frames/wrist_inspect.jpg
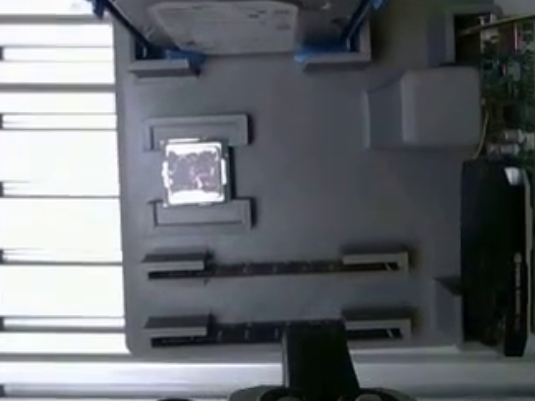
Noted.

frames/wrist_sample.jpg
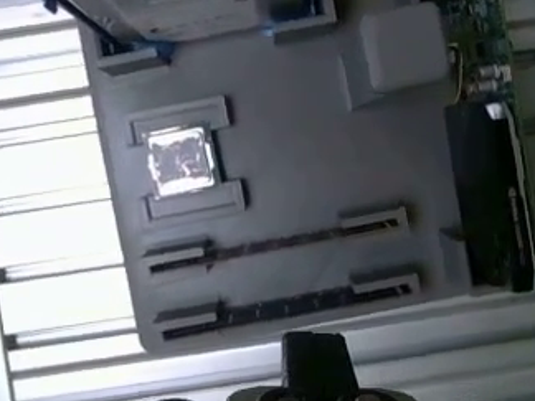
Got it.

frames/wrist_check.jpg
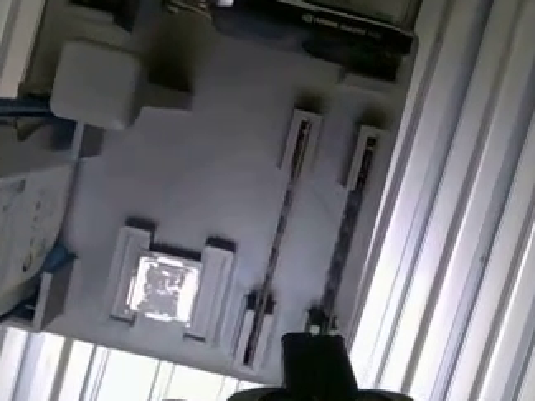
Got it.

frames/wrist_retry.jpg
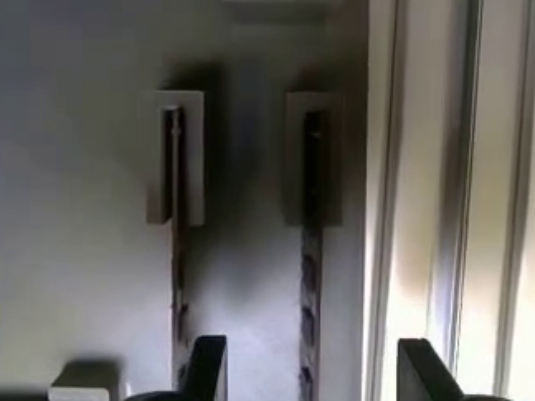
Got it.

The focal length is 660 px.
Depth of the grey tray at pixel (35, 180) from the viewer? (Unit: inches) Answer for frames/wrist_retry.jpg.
7.4 inches, roughly.

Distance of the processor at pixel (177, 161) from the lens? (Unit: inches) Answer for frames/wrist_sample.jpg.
Close to 14.0 inches.

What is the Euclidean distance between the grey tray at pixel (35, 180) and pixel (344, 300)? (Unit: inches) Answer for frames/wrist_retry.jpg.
They're about 3.8 inches apart.

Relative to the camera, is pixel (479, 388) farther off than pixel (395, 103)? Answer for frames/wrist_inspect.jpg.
Yes.

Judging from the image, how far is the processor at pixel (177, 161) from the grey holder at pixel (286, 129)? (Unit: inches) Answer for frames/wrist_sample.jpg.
Looks like 2.5 inches.

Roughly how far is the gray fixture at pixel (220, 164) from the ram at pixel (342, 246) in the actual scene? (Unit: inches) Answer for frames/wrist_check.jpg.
approx 3.2 inches

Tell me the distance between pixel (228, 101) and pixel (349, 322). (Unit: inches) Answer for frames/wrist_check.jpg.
approx 5.6 inches

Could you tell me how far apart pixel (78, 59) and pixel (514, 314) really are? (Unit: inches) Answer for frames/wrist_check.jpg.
Straight line: 11.2 inches.

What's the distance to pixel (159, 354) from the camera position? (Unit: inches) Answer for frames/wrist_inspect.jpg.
Somewhere near 15.0 inches.

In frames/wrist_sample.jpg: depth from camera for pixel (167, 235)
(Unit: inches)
14.5 inches.

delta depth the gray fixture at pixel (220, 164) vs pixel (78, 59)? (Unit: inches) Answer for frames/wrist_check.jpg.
Estimated 5.5 inches.

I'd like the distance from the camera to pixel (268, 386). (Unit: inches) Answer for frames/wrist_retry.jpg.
Estimated at 7.8 inches.

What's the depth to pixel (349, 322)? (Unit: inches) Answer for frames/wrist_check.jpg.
Close to 14.9 inches.

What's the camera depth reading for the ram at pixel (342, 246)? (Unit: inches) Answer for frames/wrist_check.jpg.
Roughly 14.5 inches.

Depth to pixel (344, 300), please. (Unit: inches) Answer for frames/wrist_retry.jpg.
I'd estimate 7.7 inches.

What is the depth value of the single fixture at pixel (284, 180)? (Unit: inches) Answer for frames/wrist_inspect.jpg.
Maybe 14.5 inches.

